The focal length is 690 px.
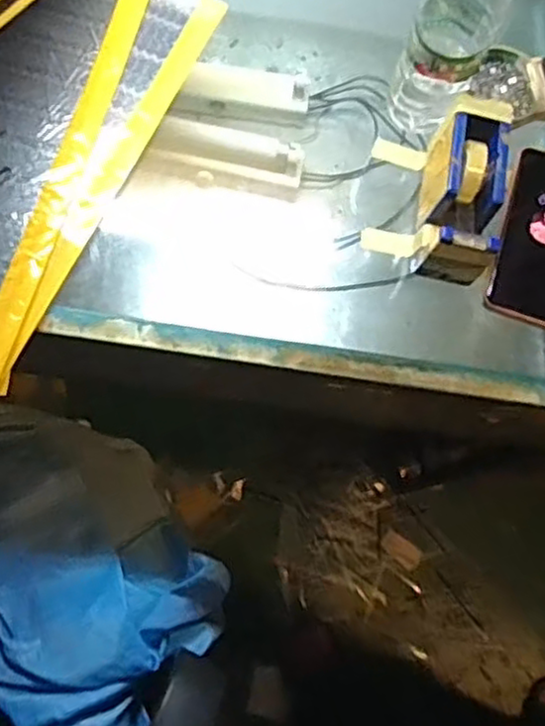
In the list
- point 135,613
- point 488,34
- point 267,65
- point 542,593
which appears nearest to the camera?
point 488,34

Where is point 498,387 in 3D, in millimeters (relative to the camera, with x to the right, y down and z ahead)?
(181, 17, 581)

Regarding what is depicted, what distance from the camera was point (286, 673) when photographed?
1.254 metres

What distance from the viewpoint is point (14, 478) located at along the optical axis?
2.487 ft

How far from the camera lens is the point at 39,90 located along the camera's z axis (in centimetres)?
59.9

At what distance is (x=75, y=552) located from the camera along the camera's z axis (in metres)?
0.745

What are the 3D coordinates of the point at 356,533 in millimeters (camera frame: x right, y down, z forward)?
(146, 297, 1305)

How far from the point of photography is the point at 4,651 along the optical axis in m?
0.724

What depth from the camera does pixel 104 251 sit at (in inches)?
22.54

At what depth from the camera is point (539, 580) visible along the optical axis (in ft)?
4.131

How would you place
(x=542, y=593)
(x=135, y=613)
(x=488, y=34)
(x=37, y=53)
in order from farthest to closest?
(x=542, y=593) → (x=135, y=613) → (x=37, y=53) → (x=488, y=34)

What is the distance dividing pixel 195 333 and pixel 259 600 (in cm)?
82.8

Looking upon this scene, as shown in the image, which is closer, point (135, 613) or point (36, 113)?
point (36, 113)

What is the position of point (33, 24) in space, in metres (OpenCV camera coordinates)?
(-0.229, -0.323, 0.615)

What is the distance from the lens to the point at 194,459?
1.288 meters

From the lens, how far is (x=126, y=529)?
75.5 cm

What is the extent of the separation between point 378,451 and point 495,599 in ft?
1.021

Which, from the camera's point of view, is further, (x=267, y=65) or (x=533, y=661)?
(x=533, y=661)

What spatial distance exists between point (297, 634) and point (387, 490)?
0.288 m

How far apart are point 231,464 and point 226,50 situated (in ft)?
2.396

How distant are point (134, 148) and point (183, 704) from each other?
0.483 metres

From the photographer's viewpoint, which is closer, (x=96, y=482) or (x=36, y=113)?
(x=36, y=113)

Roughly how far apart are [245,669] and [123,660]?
23.05 inches
